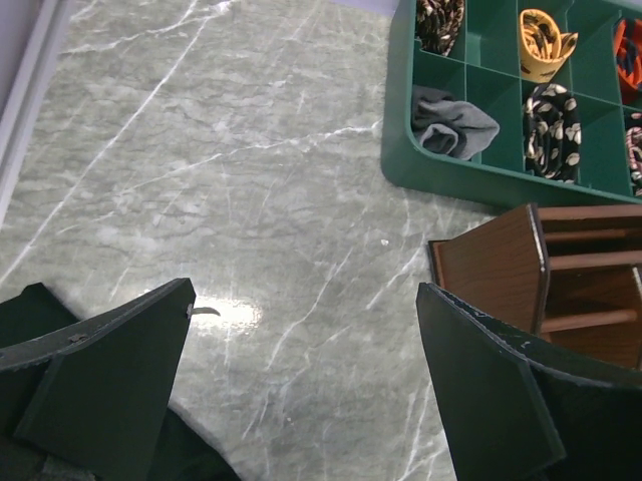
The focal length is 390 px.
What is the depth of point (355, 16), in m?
0.44
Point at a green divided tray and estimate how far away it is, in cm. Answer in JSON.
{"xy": [479, 72], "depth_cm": 37.9}
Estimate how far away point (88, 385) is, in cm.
8.4
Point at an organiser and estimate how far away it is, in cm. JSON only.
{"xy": [554, 271], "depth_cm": 26.3}
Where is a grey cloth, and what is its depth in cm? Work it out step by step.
Location: (448, 125)
Edges: (411, 115), (495, 136)
Span in the image = sqrt((495 - 411)^2 + (136 - 115)^2) = 87 px
Physical span ≈ 7.3 cm
Distance from the camera = focal length * physical span / span in the image = 390 * 7.3 / 87 = 32.7 cm
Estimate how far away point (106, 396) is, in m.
0.09
